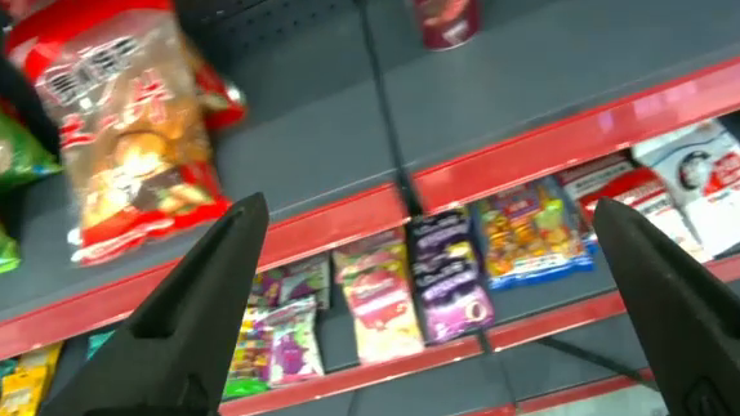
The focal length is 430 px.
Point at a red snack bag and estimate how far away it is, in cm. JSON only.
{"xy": [94, 48], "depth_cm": 39.6}
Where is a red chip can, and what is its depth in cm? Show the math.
Location: (446, 10)
Edge pixels: (418, 19), (478, 19)
Size in pixels = 478 - 418 = 60 px
True size ≈ 5.8 cm
Distance from the camera = focal length × true size / size in pixels = 430 × 5.8 / 60 = 41.6 cm
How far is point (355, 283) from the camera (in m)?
0.759
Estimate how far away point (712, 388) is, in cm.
8.1
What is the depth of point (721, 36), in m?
0.314
